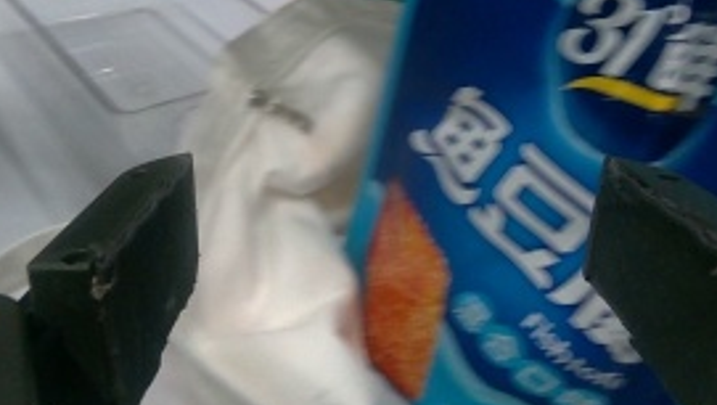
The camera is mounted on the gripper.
Check which of the spot at pixel (178, 213) and the spot at pixel (665, 17) is farther from the camera.

the spot at pixel (665, 17)

Is distance camera to the spot at pixel (578, 183) smaller than 30 cm? Answer yes or no.

yes

So how far away from us is the spot at pixel (646, 398) in this picture? No need to be exact.

about 19 cm

